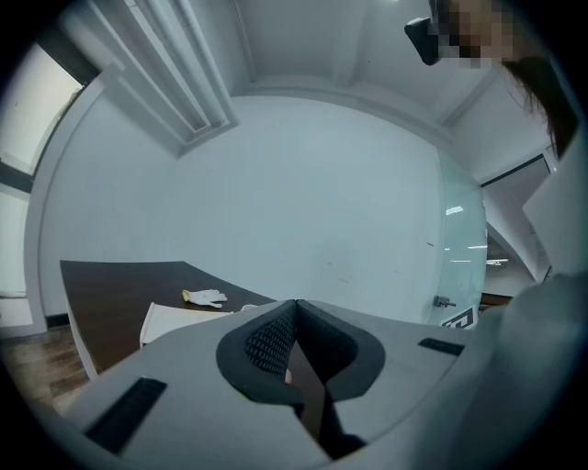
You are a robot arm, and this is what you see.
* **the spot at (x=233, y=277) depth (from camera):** 89cm
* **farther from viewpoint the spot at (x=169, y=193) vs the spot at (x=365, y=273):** The spot at (x=169, y=193)
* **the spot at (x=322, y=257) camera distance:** 89cm
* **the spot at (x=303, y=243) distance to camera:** 90cm
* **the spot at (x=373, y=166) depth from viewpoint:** 98cm
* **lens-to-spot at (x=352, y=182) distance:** 96cm
